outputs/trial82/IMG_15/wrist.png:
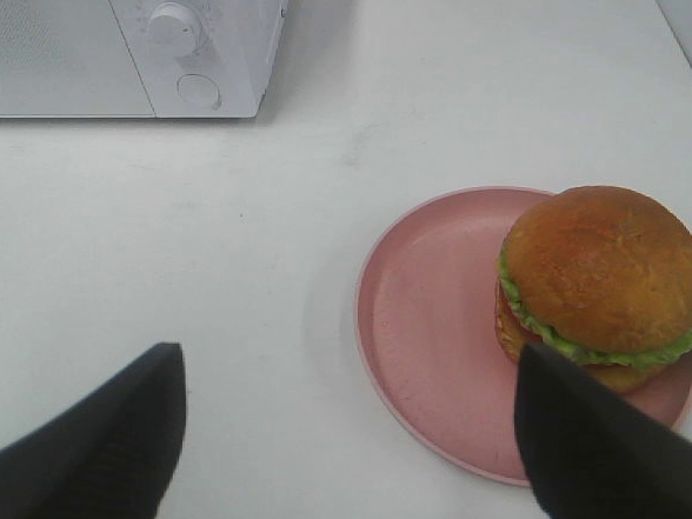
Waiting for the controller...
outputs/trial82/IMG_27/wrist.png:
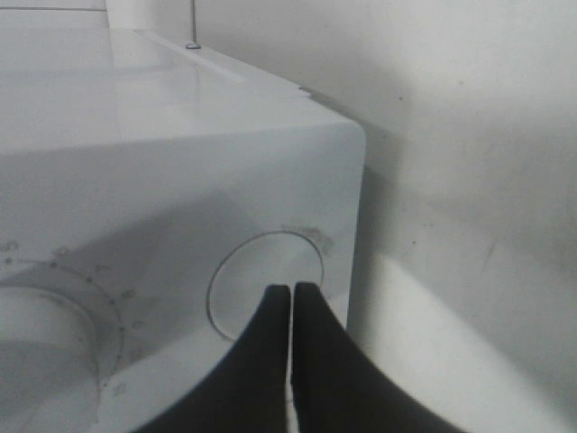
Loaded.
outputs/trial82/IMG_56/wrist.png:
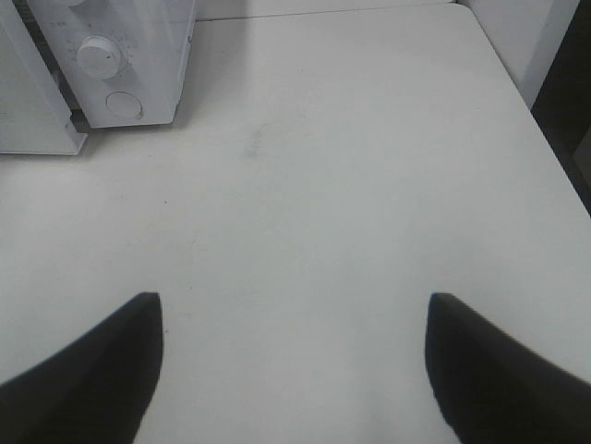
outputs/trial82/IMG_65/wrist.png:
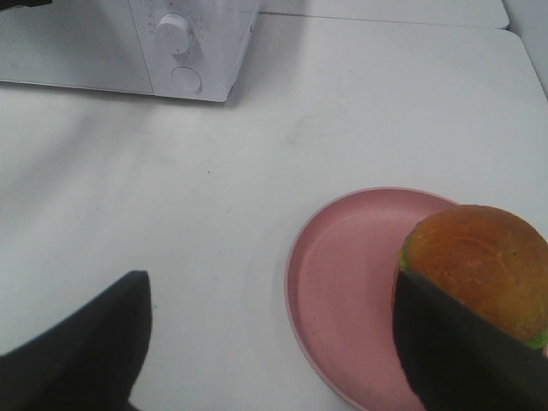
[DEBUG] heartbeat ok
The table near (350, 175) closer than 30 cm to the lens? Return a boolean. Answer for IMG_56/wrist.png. False
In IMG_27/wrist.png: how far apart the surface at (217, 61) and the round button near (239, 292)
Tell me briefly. Somewhere around 14.1 cm.
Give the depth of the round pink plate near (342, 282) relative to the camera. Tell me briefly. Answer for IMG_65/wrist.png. It's roughly 37.5 cm from the lens.
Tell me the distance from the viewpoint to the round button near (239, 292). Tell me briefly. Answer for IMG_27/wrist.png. Somewhere near 13.0 cm.
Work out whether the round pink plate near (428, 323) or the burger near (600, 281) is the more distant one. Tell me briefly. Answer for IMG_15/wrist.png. The round pink plate is the farther one.
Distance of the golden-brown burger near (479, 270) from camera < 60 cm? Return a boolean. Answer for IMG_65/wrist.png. True
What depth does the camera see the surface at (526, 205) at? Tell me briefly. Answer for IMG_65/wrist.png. Roughly 44.3 cm.
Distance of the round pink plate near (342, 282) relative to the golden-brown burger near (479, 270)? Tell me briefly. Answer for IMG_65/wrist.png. Roughly 13.4 cm.
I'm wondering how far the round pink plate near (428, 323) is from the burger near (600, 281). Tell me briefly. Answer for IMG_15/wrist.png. Looks like 12.5 cm.
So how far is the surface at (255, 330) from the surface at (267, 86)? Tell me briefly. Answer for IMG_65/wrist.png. I'd say 33.5 cm.
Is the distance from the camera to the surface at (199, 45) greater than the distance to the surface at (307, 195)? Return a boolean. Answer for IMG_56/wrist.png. True
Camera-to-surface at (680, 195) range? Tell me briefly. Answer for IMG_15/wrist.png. 45.4 cm or so.
